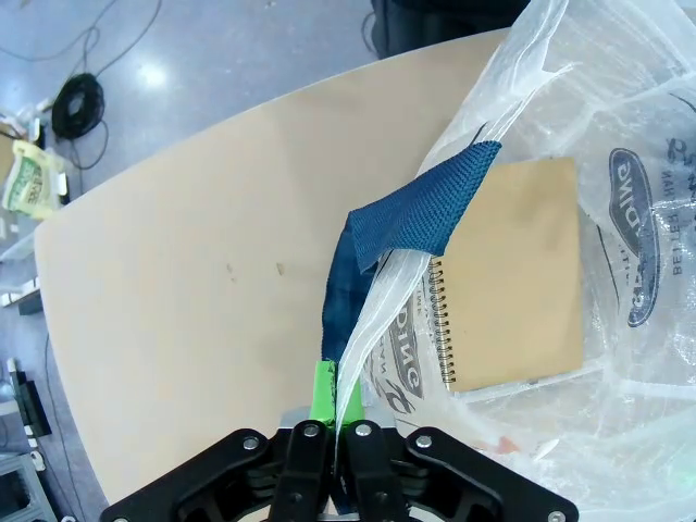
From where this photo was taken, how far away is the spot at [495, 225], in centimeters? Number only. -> 28.7
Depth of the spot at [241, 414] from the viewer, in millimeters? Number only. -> 413
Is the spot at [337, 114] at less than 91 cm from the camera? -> Yes
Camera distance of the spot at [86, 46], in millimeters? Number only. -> 1608
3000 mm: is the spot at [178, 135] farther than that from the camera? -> No
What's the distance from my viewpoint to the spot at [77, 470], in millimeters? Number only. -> 1543
